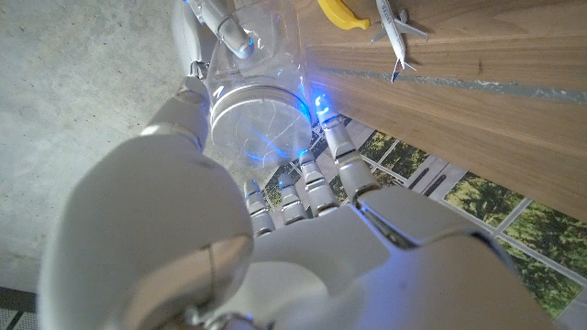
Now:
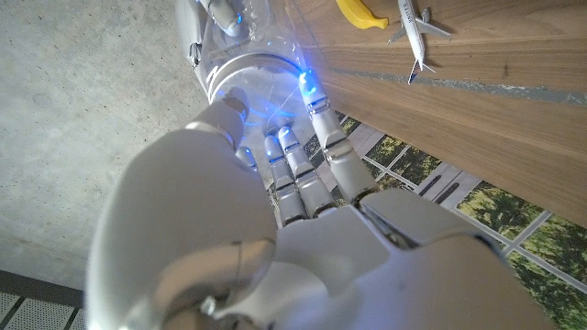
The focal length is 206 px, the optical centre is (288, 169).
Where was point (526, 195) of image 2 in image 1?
[508, 184]
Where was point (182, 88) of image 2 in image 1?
[172, 93]
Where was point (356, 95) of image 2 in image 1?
[345, 93]
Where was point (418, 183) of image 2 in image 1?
[408, 177]
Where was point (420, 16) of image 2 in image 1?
[398, 17]
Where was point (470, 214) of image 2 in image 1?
[457, 204]
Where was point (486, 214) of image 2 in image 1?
[472, 204]
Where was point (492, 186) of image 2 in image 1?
[477, 176]
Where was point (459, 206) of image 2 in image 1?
[446, 197]
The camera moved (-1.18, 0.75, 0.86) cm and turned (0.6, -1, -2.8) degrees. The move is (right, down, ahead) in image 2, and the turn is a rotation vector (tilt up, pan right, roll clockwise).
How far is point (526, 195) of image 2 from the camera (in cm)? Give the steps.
In image 1: (508, 184)
Lens distortion: small
Corrected for the turn = (508, 184) rotated by (-0.6, 1, 2.8) degrees = (515, 198)
Parallax in x = 515 − 526 = -11 px
Pixels from centre = 515 − 288 = 227 px
Depth = (focal length × move right − pixels from centre × move ahead) ÷ parallax = (206 × (-1.18) − 227 × 0.86) ÷ (-11) = (-243.08 − 195.22) ÷ (-11) = -438.3 ÷ (-11) = 39.8 cm
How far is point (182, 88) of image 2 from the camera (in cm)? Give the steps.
In image 1: (172, 93)
Lens distortion: small, but non-square pixels can throw off triangulation
Estimated depth ≈ 83.8 cm
